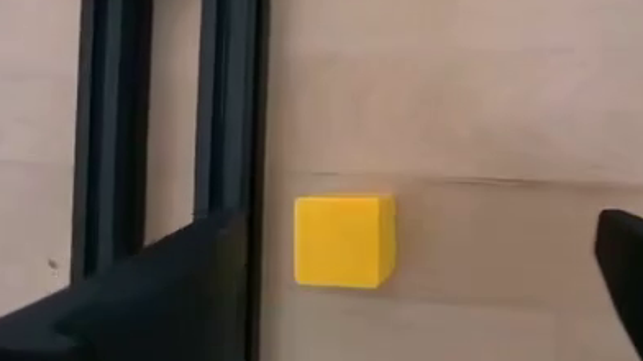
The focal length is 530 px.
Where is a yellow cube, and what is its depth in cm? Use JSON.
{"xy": [345, 223], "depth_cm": 17.8}
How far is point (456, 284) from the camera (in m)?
0.19
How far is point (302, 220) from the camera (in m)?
0.18
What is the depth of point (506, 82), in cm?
19.1
